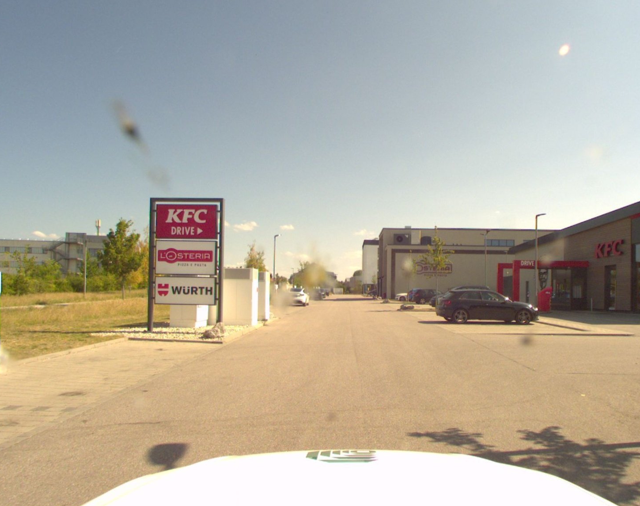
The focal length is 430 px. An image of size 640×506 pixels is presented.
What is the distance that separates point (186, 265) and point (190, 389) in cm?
789

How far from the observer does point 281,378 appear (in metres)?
7.30

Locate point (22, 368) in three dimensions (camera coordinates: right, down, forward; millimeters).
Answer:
(-5570, 2160, 8095)

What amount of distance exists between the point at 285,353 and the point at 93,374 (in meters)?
4.04

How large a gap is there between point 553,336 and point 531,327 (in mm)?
3112

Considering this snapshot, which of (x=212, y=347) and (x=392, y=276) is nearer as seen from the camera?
(x=212, y=347)

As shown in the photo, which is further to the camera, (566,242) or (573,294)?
(566,242)

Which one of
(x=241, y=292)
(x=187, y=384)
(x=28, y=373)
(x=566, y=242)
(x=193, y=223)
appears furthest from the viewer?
(x=566, y=242)

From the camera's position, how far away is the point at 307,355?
9.71 m

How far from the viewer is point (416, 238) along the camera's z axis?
56.0 meters

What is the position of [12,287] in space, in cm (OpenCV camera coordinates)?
(-2598, 299, 3711)

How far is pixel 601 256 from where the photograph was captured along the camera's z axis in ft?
90.0

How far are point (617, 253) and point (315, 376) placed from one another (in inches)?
1031

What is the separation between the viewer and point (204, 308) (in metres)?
16.3

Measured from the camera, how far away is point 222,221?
46.1 ft

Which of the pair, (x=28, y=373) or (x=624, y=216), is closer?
(x=28, y=373)

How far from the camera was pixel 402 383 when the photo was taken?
6.73 meters

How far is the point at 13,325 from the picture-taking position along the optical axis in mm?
15251

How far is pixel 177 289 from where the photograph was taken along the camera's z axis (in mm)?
14090

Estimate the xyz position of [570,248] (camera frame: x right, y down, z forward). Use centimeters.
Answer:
(1895, -31, 3178)

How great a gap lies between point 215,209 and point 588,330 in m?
13.3

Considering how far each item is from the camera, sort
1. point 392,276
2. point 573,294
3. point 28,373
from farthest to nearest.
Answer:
point 392,276 → point 573,294 → point 28,373

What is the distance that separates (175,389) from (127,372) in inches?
84.4
